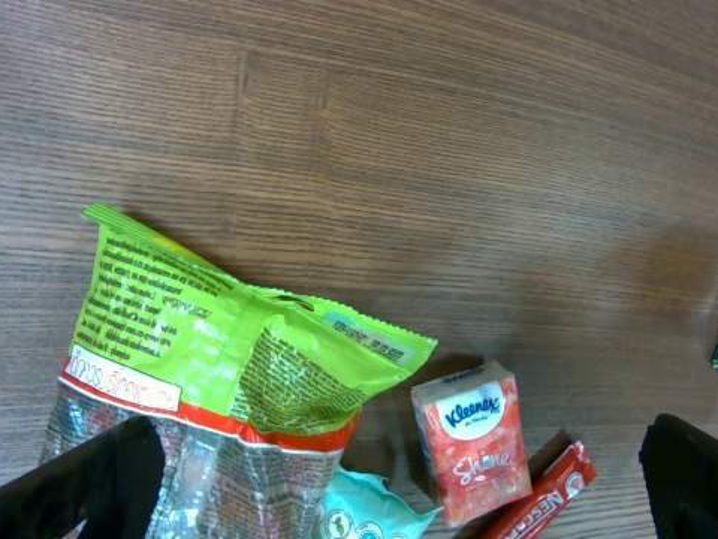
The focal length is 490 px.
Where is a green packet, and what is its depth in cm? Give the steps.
Location: (249, 360)
Edge pixels: (199, 425), (256, 286)
Apparent size = sqrt((256 - 199)^2 + (425 - 286)^2) = 150 px
Physical size: about 5.6 cm
Distance from the camera = focal length * physical size / apparent size = 490 * 5.6 / 150 = 18.3 cm
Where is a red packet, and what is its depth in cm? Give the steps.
Location: (465, 403)
Edge pixels: (458, 373), (492, 510)
Apparent size = sqrt((492 - 458)^2 + (510 - 373)^2) = 141 px
Physical size: about 7.5 cm
Distance from the camera = focal length * physical size / apparent size = 490 * 7.5 / 141 = 26.1 cm
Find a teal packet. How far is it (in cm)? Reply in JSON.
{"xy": [362, 514], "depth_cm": 23.1}
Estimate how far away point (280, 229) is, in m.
0.23
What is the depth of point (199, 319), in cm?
18.4
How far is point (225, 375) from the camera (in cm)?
18.2
